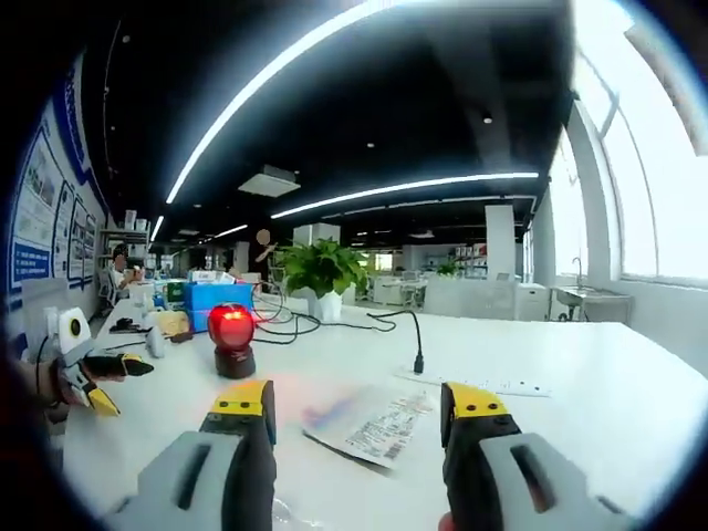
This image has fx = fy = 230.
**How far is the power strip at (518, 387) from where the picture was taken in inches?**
The power strip at (518, 387) sits 11.8 in from the camera.

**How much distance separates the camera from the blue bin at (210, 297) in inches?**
From where the picture was taken, the blue bin at (210, 297) is about 23.1 in away.

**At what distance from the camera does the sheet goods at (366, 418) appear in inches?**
The sheet goods at (366, 418) appears at a camera distance of 9.9 in.

